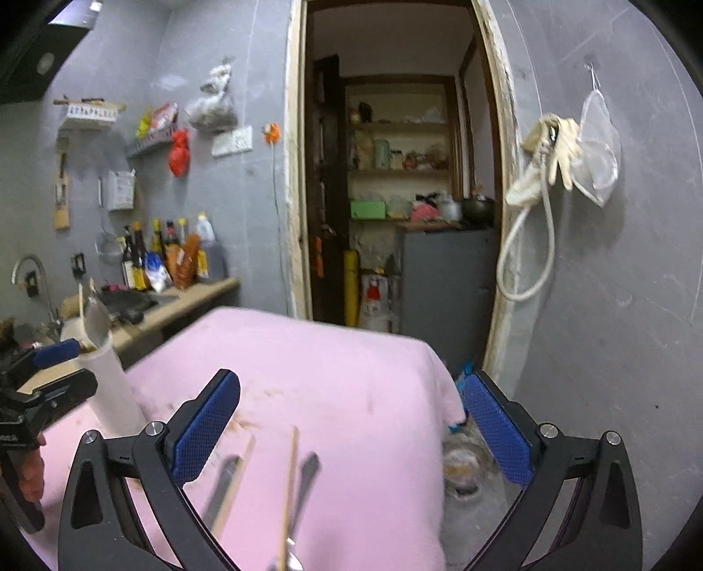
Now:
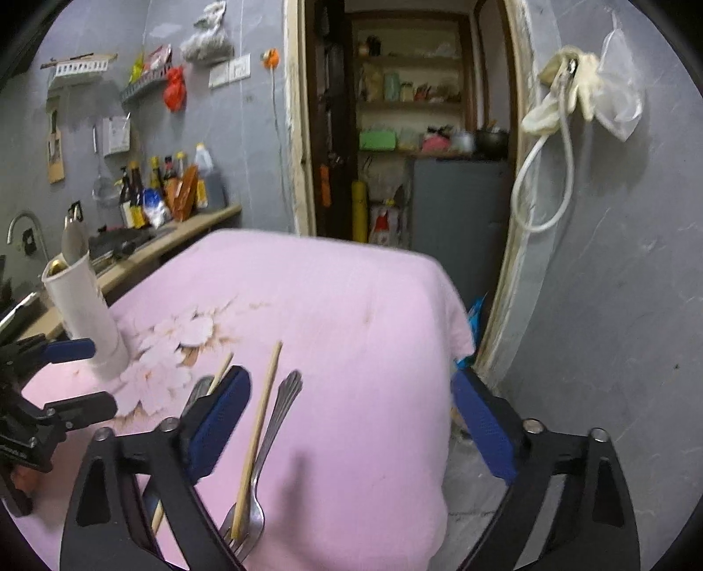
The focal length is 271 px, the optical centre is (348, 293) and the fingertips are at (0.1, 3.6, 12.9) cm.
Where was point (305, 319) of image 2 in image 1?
[316, 406]
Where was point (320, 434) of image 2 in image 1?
[340, 506]
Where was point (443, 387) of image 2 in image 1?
[438, 461]
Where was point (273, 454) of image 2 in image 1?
[303, 522]
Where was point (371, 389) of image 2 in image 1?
[378, 469]
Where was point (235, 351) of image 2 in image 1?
[255, 434]
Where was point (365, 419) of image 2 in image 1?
[376, 492]
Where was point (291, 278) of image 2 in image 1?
[299, 366]
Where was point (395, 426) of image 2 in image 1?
[400, 496]
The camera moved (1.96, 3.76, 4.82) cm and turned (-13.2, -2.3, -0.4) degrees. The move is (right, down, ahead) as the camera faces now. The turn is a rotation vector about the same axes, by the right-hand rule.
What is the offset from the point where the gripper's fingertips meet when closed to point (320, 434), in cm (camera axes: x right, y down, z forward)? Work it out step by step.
Same point in image 1: (340, 506)
Lens distortion: noticeable, but triangulation still works here
Without the rotation = (340, 506) rotated by (13.2, 2.3, 0.4) degrees = (350, 419)
Parallax in x = 350 - 320 = 30 px
Pixels from centre = 350 - 348 = 2 px
Depth = (focal length * move right - pixels from centre * move ahead) / parallax = (271 * 1.96 - 2 * 4.82) / 30 = (531.16 - 9.64) / 30 = 521.52 / 30 = 17.4 cm
Right of the camera ~ -2.1 cm
Down from the camera ~ 10.1 cm
Offset = (right, down, depth) - fingertips = (-2.1, 10.1, 17.4) - (0.1, 3.6, 12.9) = (-2.2, 6.5, 4.5) cm
Between the fingers? no
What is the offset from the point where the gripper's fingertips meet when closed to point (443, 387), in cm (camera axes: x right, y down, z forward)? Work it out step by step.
Same point in image 1: (438, 461)
Lens distortion: too large to triangulate
Depth ~ 21.7 cm
Right of the camera ~ 8.3 cm
Down from the camera ~ 8.3 cm
Offset = (right, down, depth) - fingertips = (8.3, 8.3, 21.7) - (0.1, 3.6, 12.9) = (8.2, 4.7, 8.8) cm
Between the fingers? no
